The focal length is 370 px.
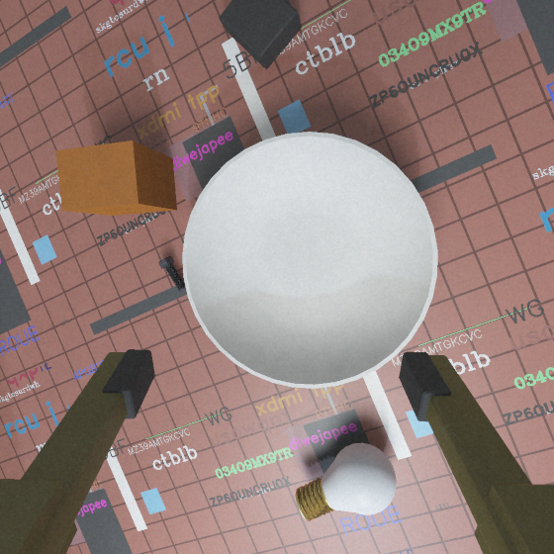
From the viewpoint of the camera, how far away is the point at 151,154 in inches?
11.43

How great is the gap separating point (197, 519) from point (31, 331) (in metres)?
0.250

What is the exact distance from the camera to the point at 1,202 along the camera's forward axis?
36.6 cm

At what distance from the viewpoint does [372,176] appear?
0.267m

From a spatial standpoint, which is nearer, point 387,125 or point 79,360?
point 387,125

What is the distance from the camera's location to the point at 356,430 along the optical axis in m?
0.315

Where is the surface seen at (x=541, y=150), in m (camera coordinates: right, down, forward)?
(0.192, -0.091, 0.266)

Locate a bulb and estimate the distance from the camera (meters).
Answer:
[350,484], 0.272 meters

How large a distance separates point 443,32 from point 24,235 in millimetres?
410

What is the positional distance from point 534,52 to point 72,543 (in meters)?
0.609

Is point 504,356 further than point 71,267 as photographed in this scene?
No

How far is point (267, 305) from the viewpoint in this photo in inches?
12.40

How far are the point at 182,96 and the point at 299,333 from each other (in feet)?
0.744

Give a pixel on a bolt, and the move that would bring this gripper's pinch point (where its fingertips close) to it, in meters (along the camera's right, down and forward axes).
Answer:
[172, 272], offset (-0.092, -0.036, 0.190)

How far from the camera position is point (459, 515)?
0.997 feet

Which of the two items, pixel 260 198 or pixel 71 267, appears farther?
pixel 71 267

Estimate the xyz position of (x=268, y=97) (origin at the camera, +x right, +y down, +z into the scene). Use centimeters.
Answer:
(-0.7, -14.8, 30.2)

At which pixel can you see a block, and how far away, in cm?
(116, 179), 27.1 cm

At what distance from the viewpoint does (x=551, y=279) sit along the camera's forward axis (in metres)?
0.273

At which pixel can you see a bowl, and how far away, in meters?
[310, 259], 0.304 meters

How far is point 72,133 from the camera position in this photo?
342mm
